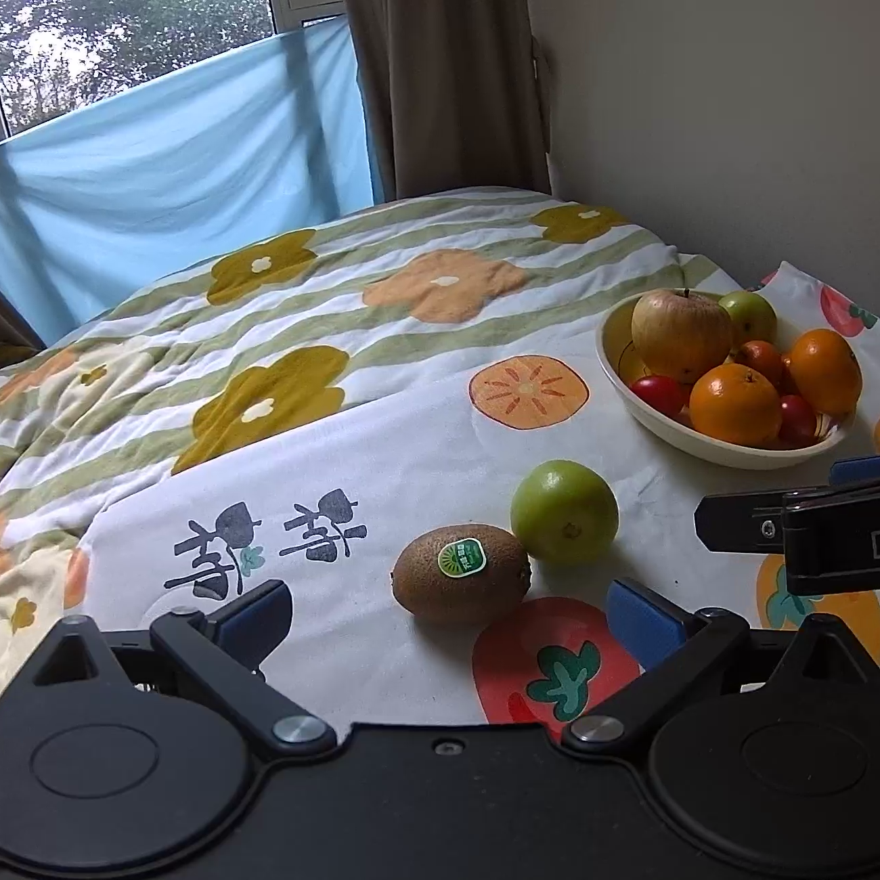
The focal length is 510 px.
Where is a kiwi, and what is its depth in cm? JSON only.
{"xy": [459, 573], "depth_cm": 22.0}
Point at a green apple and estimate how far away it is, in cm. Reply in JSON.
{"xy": [564, 512], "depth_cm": 22.9}
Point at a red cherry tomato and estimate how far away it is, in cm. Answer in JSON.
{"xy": [662, 392], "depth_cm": 30.1}
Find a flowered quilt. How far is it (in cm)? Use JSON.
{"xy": [279, 334], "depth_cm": 80.2}
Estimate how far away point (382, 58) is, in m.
1.057
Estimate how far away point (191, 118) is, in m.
1.032
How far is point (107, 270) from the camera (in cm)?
118.3
